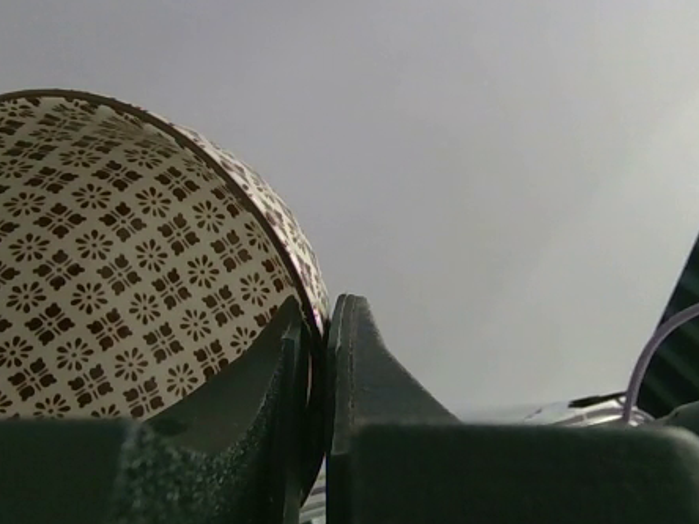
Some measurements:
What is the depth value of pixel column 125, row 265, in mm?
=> 182 mm
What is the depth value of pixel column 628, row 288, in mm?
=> 768 mm
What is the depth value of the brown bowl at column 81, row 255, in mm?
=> 180 mm
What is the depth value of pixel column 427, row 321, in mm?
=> 691 mm
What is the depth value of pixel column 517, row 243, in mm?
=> 668 mm
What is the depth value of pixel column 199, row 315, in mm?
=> 180 mm
